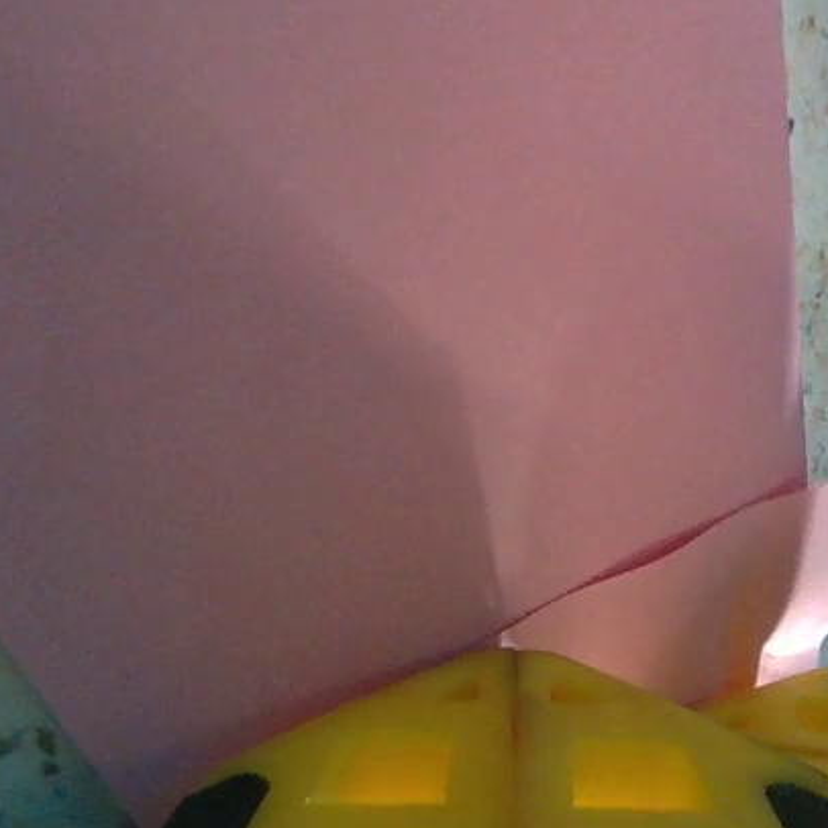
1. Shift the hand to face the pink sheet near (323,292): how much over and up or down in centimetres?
1.7 cm to the left, 4.9 cm up
